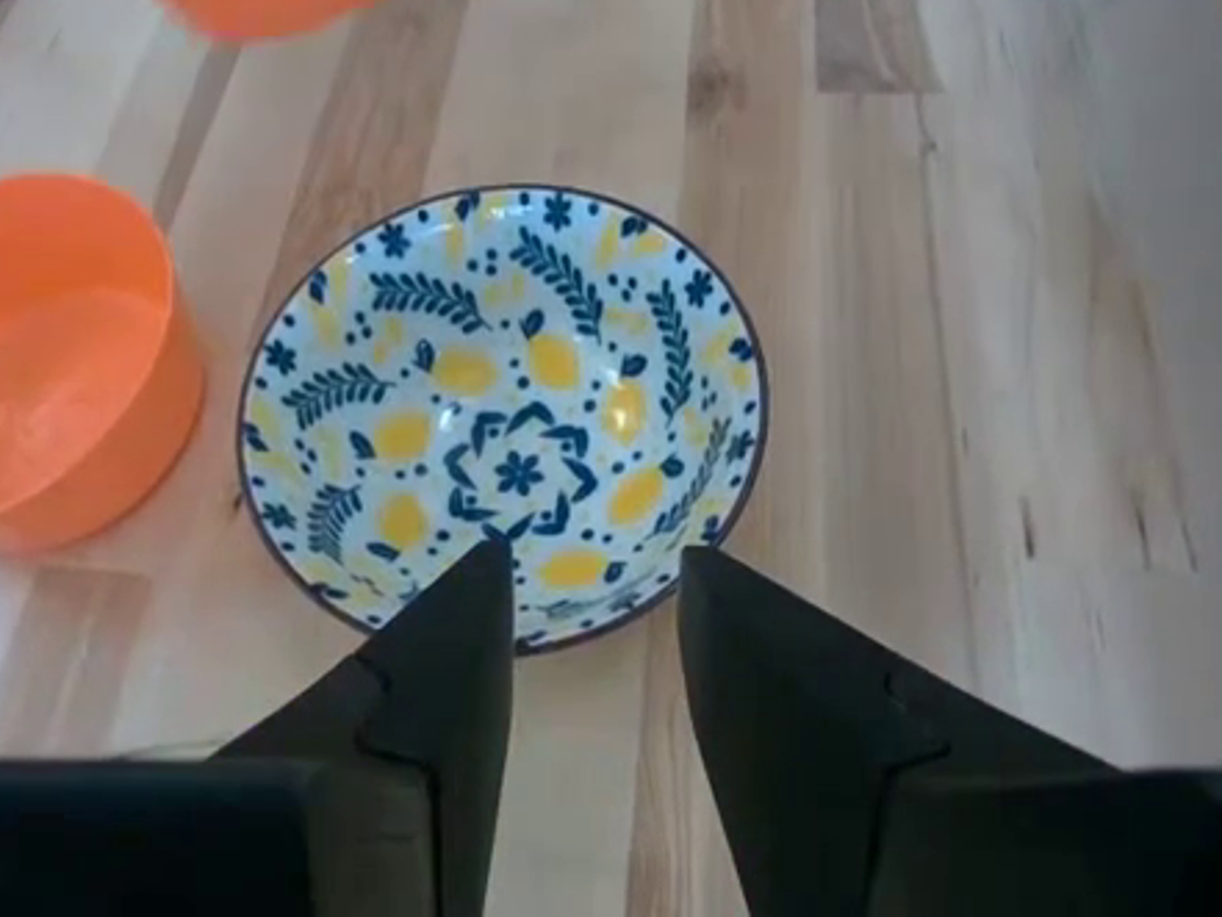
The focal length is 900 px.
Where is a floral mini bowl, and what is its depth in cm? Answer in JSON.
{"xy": [508, 405], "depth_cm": 25.3}
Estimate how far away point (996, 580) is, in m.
0.222
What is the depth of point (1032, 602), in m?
0.218
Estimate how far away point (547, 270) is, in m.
0.241
